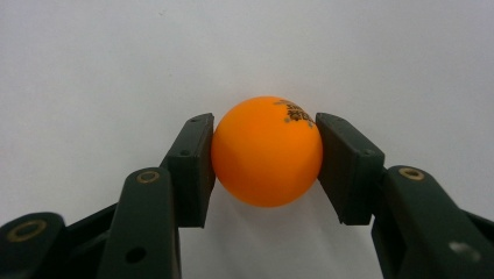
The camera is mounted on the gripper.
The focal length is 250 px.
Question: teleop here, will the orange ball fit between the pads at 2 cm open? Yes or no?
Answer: no

